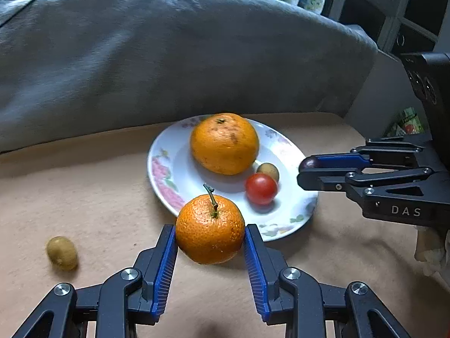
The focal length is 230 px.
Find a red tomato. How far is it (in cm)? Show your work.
Pixel: (261, 187)
Edges: (246, 181), (274, 196)
Span in the image = √((274 - 246)² + (196 - 181)²) = 32 px
True span ≈ 3.2 cm
Depth = focal length · true span / span in the image = 230 · 3.2 / 32 = 23.0 cm
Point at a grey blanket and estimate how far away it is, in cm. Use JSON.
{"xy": [118, 48], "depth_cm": 18.3}
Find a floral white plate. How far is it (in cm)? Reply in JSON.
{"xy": [176, 177], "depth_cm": 22.7}
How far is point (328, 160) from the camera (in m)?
0.186
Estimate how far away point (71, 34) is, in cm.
15.9
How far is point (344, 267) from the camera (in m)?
0.192
